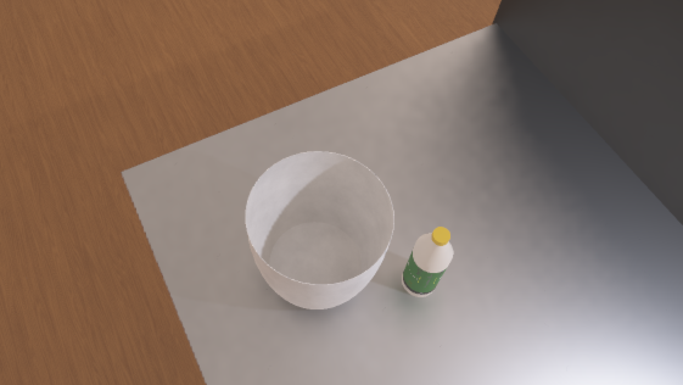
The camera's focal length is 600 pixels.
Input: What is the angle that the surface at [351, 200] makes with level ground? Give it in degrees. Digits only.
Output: 81
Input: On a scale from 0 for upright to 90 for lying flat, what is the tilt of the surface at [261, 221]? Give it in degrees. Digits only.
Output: 9
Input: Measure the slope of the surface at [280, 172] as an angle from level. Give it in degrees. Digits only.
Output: 89
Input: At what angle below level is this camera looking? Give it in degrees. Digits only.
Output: 61
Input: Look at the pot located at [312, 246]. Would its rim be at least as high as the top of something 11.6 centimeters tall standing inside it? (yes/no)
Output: Yes
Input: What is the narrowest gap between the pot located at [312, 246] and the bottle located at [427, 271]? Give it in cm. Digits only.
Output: 5.0
